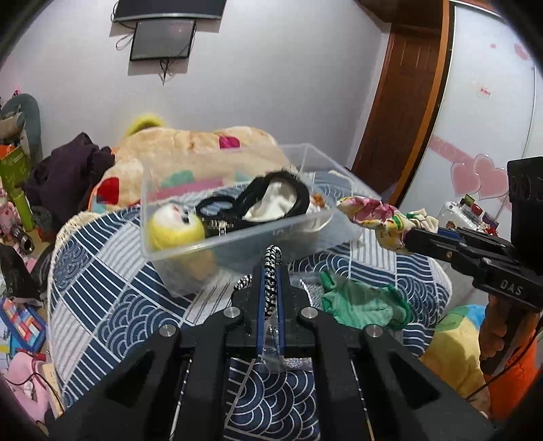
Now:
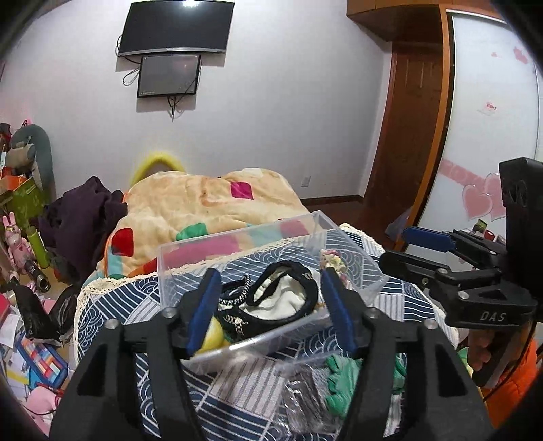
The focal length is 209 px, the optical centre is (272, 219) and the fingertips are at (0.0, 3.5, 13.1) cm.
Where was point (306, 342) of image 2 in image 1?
[296, 264]
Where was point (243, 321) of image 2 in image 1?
[228, 224]
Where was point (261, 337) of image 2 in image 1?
[246, 232]
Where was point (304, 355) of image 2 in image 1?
[294, 273]
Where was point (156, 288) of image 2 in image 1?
[138, 215]
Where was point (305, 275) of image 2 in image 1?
[296, 179]
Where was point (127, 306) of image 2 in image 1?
[106, 233]
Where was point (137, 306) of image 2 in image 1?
[117, 231]
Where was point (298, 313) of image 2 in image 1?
[288, 214]
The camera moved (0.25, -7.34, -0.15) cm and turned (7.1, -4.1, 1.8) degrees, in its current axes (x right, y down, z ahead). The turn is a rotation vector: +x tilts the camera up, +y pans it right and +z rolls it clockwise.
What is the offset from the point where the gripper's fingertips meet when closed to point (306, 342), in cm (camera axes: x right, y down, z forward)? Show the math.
Same point in image 1: (296, 264)
Lens distortion: too large to triangulate
Depth: about 22.3 cm
Right of the camera: about 4.3 cm
Down from the camera: about 15.2 cm
Offset = (right, down, depth) - fingertips = (4.3, 15.2, 22.3) - (0.0, 3.5, 13.1) = (4.3, 11.7, 9.2) cm
Would the fingertips close on that exact spot? no
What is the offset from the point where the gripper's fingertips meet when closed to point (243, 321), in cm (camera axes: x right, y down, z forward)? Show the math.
Same point in image 1: (228, 224)
Lens distortion: too large to triangulate
Depth: about 19.2 cm
Right of the camera: about -2.9 cm
Down from the camera: about 10.4 cm
Offset = (right, down, depth) - fingertips = (-2.9, 10.4, 19.2) - (0.0, 3.5, 13.1) = (-2.9, 6.9, 6.1) cm
Would the fingertips close on that exact spot? no
